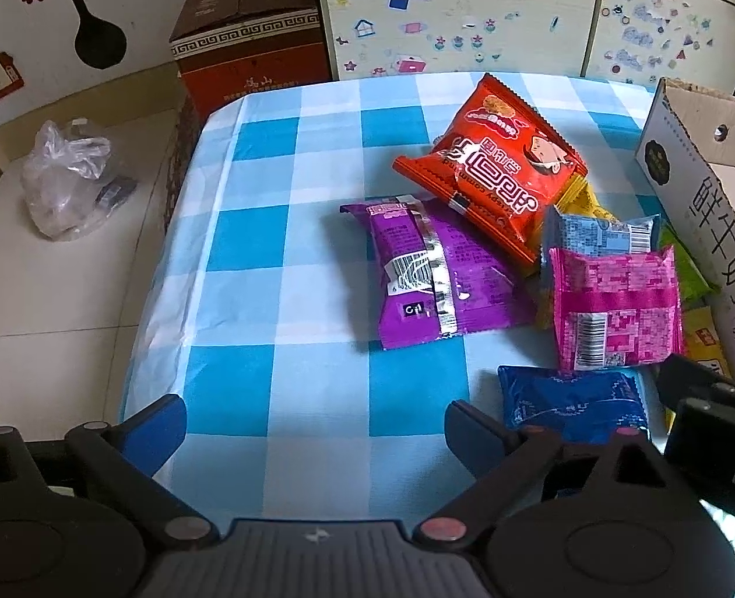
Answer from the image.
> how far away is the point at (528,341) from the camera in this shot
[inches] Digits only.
9
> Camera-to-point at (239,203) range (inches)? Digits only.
12
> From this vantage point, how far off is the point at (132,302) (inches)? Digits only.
24
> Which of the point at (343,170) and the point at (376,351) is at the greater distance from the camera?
point at (343,170)
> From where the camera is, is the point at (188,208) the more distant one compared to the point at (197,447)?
Yes
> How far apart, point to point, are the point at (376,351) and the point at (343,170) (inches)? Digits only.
6
